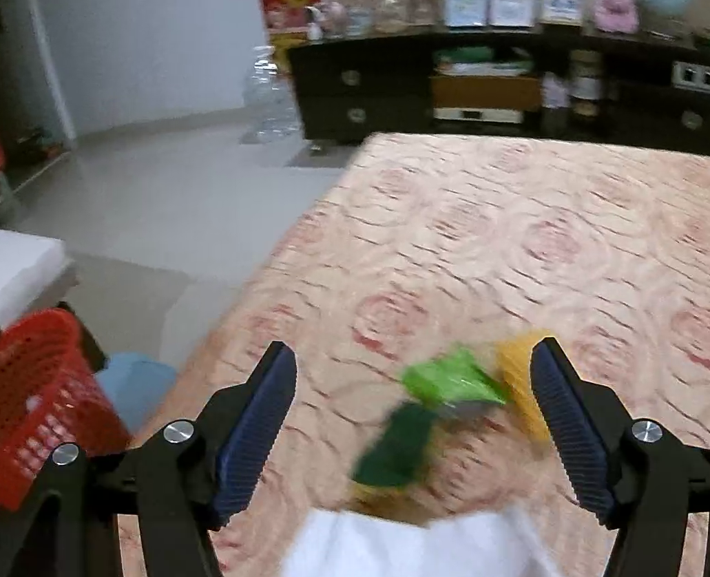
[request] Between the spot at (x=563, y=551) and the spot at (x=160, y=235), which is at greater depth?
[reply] The spot at (x=160, y=235)
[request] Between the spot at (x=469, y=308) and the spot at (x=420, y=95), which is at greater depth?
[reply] The spot at (x=420, y=95)
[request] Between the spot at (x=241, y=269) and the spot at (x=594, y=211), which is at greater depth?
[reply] The spot at (x=241, y=269)
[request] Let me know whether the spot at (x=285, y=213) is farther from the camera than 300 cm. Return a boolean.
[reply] False
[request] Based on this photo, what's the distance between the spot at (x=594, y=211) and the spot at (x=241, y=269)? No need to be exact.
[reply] 95 cm
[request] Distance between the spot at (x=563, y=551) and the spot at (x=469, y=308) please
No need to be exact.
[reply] 20 cm
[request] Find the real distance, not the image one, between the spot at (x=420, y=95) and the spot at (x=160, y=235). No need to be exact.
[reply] 102 cm
